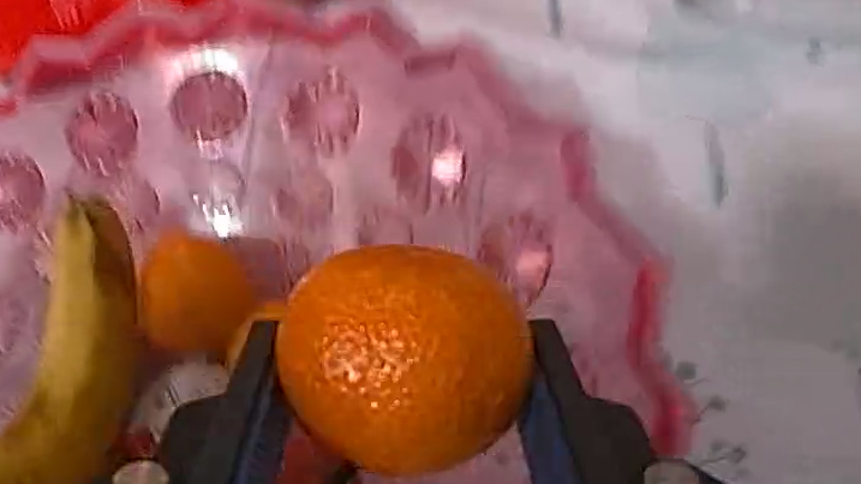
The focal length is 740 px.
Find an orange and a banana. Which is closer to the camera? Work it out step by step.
Orange: at (404, 358), depth: about 9.4 cm
Banana: at (65, 380), depth: about 20.3 cm
Depths: 9.4 < 20.3
Closer to the camera: orange
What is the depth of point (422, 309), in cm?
9.7
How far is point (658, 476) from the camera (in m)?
0.078
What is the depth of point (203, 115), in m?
0.257
